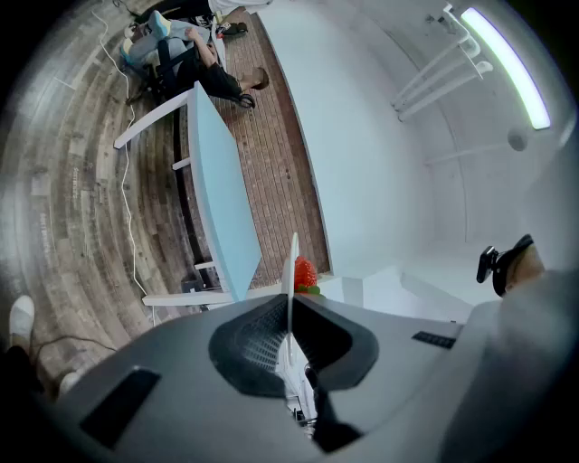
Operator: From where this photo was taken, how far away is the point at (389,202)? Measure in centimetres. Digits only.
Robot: 125.1
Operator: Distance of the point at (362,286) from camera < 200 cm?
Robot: yes
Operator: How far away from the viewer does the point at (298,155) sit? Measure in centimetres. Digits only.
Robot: 125.4
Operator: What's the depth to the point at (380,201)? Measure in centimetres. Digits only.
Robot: 124.4
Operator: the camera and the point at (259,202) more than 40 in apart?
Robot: yes
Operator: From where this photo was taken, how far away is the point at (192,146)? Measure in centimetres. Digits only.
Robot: 47.2
